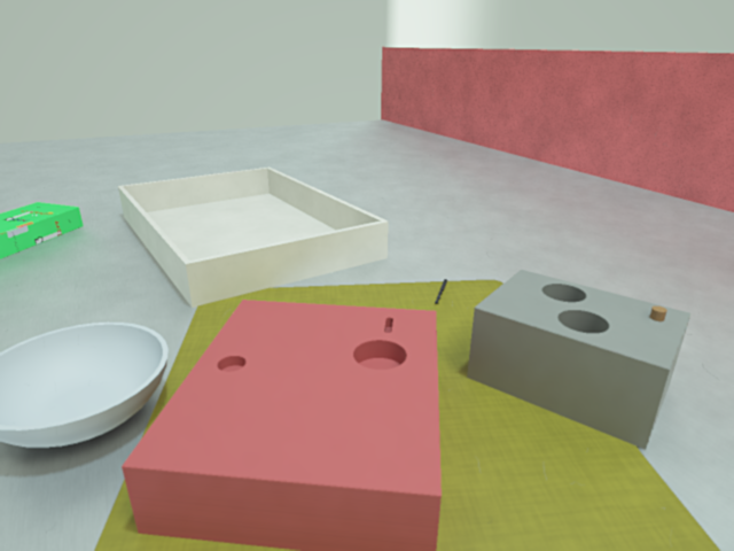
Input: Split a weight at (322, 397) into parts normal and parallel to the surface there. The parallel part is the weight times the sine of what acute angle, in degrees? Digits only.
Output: 0
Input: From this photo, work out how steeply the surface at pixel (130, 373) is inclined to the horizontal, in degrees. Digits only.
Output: 34
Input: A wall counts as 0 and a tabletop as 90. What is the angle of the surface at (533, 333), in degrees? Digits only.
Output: 1
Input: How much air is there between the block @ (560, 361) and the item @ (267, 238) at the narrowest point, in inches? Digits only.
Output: 7.3
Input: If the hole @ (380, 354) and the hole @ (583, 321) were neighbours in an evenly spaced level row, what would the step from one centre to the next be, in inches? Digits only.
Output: 5.1
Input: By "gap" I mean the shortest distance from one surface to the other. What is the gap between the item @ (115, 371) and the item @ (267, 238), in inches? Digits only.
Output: 3.5
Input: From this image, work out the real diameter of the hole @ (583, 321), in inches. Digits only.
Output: 1.2
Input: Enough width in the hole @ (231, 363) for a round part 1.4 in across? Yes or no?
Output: No.
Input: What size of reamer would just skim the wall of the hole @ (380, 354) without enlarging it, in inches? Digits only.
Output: 1.3
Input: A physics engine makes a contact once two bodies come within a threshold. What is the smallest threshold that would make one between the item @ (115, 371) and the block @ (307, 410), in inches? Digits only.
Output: 1.0
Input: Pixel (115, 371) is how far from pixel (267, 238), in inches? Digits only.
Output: 11.2
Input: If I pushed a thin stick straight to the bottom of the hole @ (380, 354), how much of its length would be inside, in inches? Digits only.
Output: 0.5
